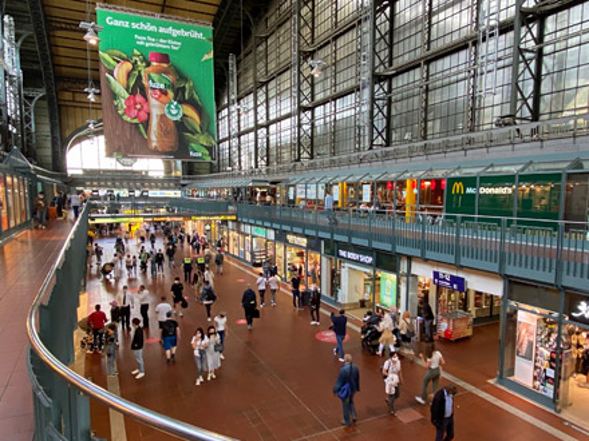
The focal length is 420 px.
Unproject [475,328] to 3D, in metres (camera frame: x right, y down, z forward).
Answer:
(6.54, 3.87, 14.86)

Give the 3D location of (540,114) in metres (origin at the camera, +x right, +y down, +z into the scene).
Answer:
(9.65, -4.17, 16.15)

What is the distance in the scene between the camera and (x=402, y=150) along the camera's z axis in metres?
22.5

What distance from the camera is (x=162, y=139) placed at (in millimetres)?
16848

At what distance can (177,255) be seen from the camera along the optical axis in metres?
30.5

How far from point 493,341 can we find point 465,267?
398 cm

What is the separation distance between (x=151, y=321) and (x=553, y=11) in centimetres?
1859

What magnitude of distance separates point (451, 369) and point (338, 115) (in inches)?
865

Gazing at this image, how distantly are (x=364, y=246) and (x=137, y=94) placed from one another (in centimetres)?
1048

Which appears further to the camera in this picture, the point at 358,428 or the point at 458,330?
the point at 458,330

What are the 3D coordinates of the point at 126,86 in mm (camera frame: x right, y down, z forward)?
(-6324, -5081, 15936)

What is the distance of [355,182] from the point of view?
22381 millimetres

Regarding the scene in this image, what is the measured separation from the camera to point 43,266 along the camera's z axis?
9638 millimetres

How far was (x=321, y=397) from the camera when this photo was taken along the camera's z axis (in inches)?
374

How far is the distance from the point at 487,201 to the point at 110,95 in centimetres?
1427

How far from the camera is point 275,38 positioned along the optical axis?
38.7m

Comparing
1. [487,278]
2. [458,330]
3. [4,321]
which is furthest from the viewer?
[458,330]

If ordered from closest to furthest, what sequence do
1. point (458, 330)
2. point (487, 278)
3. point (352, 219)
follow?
point (487, 278)
point (458, 330)
point (352, 219)

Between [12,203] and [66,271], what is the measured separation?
15177 millimetres

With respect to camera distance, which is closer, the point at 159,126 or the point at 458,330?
the point at 458,330

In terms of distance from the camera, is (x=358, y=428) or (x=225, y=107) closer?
(x=358, y=428)

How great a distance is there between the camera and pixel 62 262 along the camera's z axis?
17.3 ft

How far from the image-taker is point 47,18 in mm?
38321
